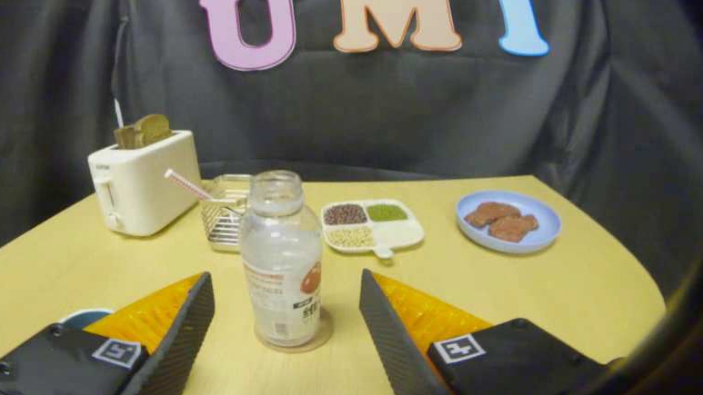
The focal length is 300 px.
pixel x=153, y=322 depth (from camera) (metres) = 0.08
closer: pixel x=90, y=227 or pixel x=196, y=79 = pixel x=90, y=227
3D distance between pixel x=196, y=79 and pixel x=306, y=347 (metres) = 0.83
